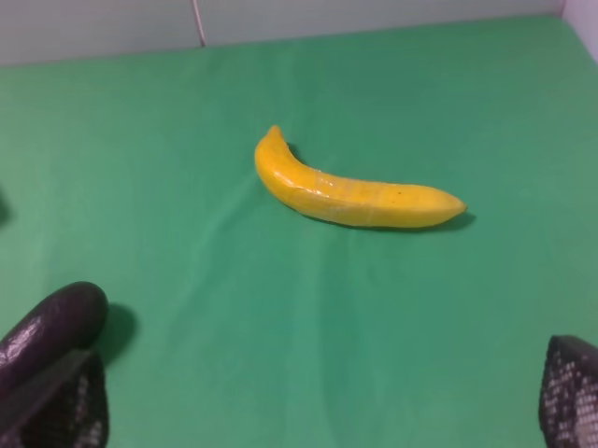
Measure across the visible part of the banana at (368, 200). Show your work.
True span ~ 15.6 cm
Opposite edges: (255, 156), (431, 225)
Apparent span = sqrt((431 - 255)**2 + (225 - 156)**2) = 189 px
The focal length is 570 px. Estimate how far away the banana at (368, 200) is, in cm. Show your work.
Distance from the camera = focal length * true span / apparent span = 570 * 15.6 / 189 = 47.0 cm
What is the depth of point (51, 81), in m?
0.605
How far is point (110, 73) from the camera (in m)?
0.612
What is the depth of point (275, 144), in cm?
48.5
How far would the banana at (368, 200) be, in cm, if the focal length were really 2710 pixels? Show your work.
Distance from the camera = focal length * true span / apparent span = 2710 * 15.6 / 189 = 223.7 cm
